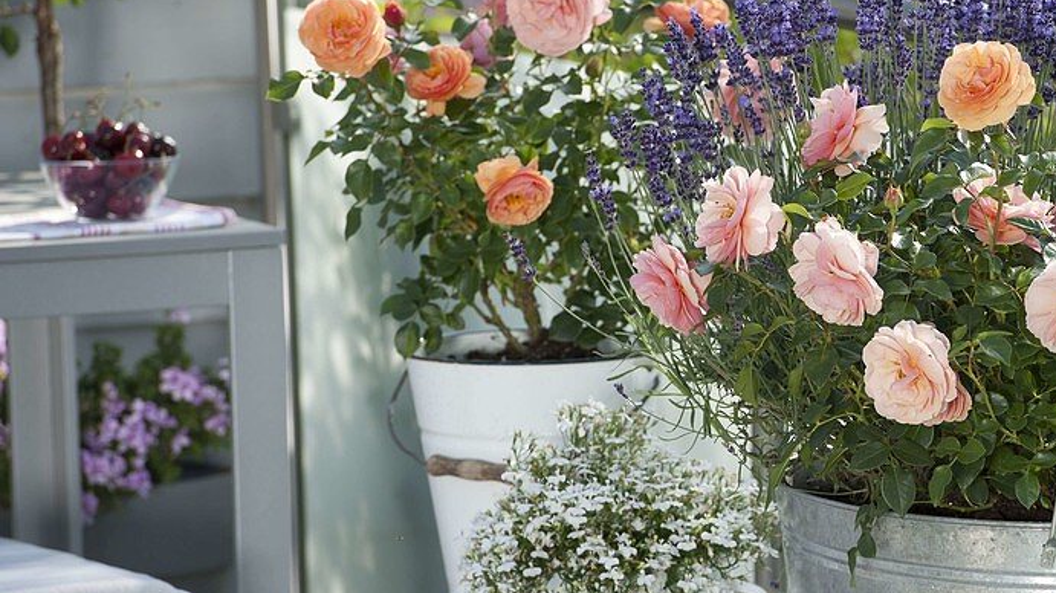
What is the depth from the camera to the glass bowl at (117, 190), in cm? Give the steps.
Edges: (44, 172), (173, 168)
True span parallel to the image plane: about 12.3 cm
Apparent span = sqrt((173 - 44)^2 + (172 - 168)^2) = 129 px
Focal length: about 5830 px
Distance from the camera = focal length * true span / apparent span = 5830 * 12.3 / 129 = 555.9 cm
